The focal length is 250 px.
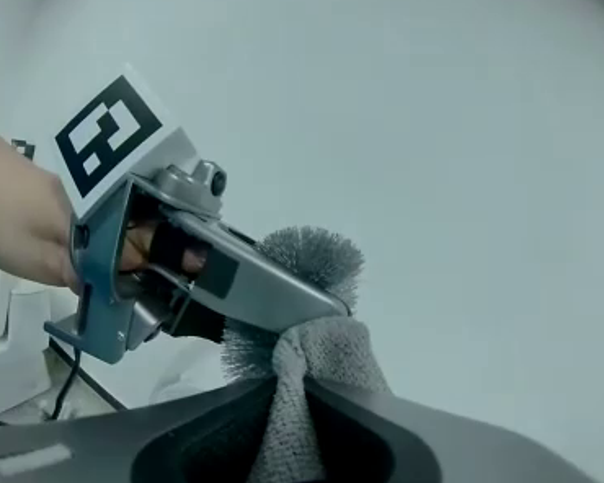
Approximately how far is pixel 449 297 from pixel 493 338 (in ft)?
0.62

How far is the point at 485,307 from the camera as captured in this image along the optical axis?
1.776 ft

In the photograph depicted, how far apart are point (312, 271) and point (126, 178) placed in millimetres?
107

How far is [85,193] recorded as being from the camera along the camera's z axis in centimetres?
10.0

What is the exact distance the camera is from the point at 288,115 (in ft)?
2.00

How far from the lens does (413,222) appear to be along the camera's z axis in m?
0.57

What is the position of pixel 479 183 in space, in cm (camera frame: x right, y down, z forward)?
(43.5, -14.7, 52.9)

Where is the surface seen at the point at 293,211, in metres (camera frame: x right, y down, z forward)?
(-0.023, -0.077, 0.626)

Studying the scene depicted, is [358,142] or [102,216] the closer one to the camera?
[102,216]

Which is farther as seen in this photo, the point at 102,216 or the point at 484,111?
the point at 484,111

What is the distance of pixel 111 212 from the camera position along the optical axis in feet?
0.34

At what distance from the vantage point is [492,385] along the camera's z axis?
0.55 metres

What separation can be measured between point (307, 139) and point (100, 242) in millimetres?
576

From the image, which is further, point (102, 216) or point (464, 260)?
point (464, 260)

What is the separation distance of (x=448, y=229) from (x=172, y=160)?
0.60m

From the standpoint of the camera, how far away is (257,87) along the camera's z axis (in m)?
0.62

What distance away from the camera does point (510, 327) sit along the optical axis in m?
0.53

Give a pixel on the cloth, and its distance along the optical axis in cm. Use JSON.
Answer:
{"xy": [293, 400], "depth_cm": 9.0}
